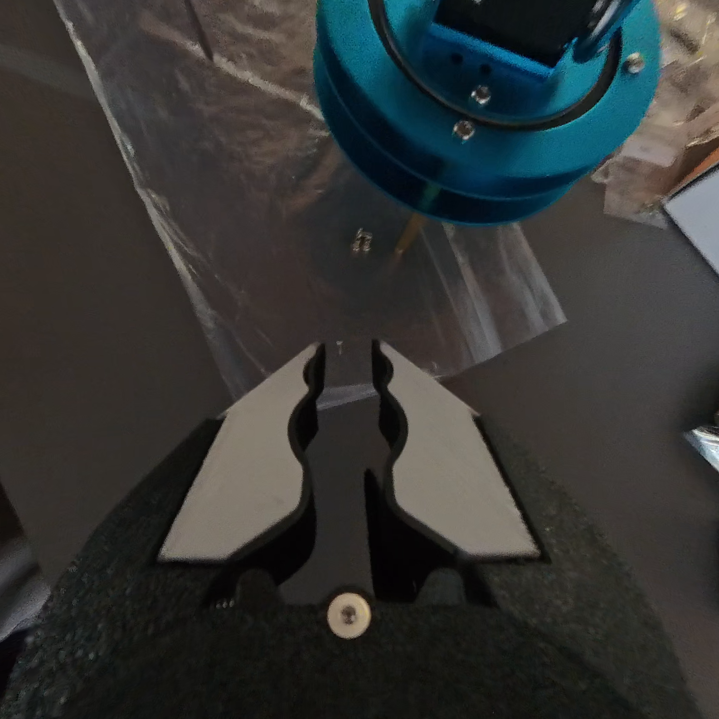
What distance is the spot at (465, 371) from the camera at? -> Roughly 18.5 cm from the viewpoint.
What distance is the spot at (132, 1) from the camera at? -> Roughly 19.1 cm from the viewpoint.
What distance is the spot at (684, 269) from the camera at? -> Roughly 21.8 cm from the viewpoint.
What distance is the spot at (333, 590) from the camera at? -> Roughly 15.6 cm from the viewpoint.
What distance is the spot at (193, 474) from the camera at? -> Roughly 7.6 cm from the viewpoint.
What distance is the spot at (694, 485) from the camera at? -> Roughly 19.4 cm from the viewpoint.
